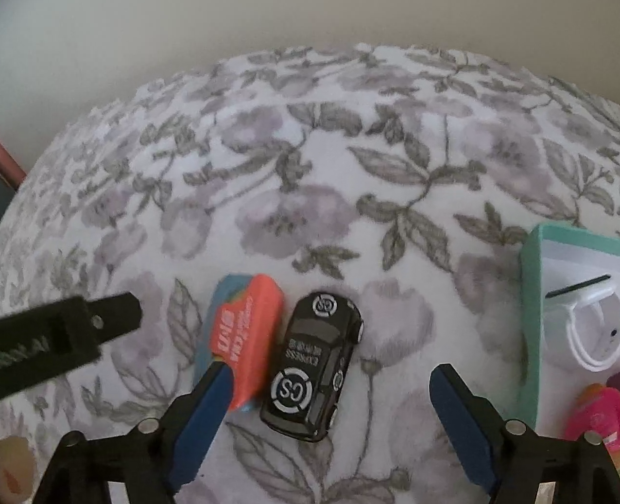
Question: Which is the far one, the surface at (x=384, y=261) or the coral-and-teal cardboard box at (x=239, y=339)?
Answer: the surface at (x=384, y=261)

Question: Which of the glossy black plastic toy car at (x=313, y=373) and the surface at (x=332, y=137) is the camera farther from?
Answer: the surface at (x=332, y=137)

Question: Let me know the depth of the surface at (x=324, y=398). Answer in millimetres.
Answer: 113 millimeters

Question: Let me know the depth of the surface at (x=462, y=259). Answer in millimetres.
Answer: 150 millimeters

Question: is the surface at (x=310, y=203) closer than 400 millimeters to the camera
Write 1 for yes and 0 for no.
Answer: 1

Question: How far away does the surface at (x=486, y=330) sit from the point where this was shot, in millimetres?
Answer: 128 millimeters

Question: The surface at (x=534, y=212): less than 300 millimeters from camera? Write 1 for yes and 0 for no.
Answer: 1

